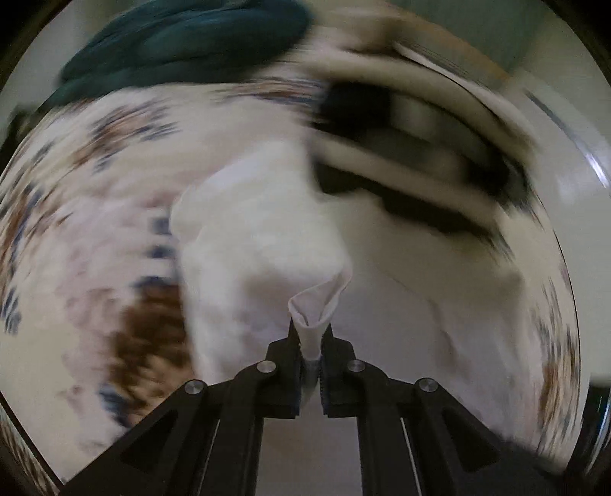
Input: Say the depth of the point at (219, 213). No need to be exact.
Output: About 0.18 metres
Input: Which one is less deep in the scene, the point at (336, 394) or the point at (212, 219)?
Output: The point at (336, 394)
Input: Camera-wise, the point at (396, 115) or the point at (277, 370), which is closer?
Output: The point at (277, 370)
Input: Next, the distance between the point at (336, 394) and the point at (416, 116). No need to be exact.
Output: About 0.24 metres
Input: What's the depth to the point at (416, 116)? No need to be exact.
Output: About 0.18 metres
